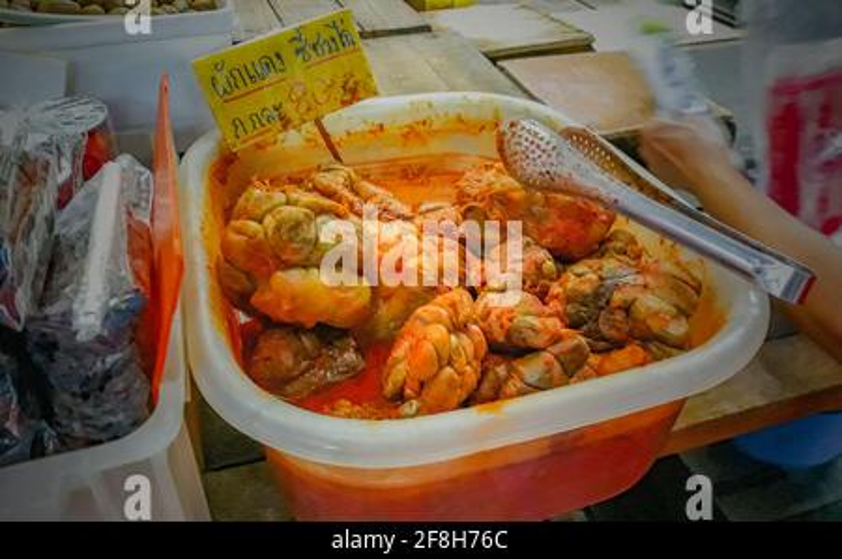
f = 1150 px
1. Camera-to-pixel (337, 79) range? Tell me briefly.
It's roughly 91.0 cm from the lens.
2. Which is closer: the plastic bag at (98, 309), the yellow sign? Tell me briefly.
I'd say the plastic bag.
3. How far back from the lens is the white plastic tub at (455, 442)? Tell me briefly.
69.3 cm.
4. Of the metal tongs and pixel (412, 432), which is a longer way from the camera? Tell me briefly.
The metal tongs, by depth.
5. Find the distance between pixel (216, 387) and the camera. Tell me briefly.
Depth: 71.8 cm.
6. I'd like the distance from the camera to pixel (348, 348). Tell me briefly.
Depth: 79.5 cm.
